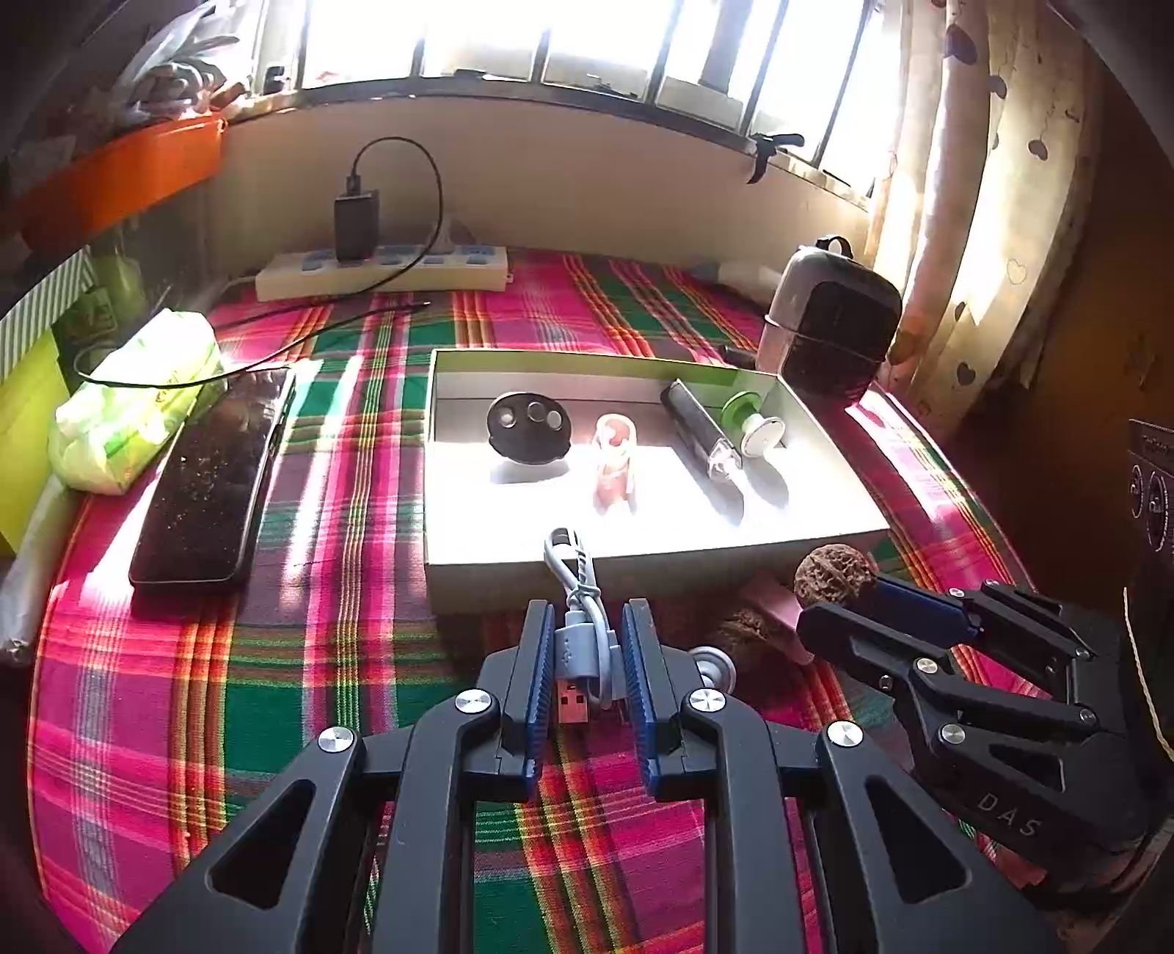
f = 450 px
On a centred gripper, which side is a bumper pad against the plaid cloth located at <221, 698> least needed, right or left?
right
Would sliding the green-and-white spool leftward in the image start closing the horizontal gap to the black disc?
yes
Ignoring the half of the frame that the part of the plaid cloth located at <221, 698> is in, which half remains to look at, right or left?
right
